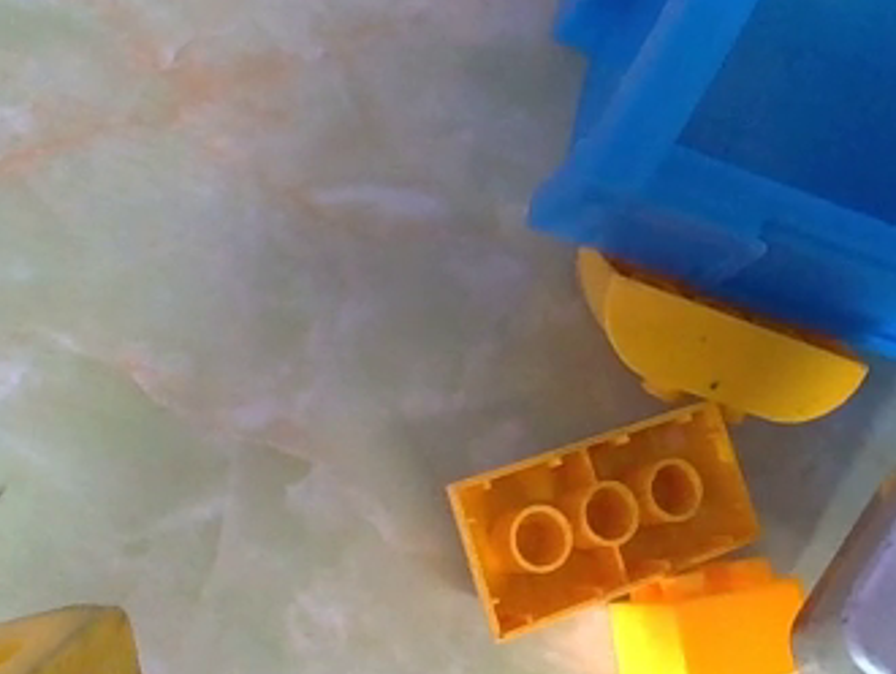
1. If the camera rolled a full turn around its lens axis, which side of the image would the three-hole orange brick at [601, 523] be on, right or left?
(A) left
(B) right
(B)
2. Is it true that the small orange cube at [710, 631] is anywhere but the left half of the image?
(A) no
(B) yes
(B)
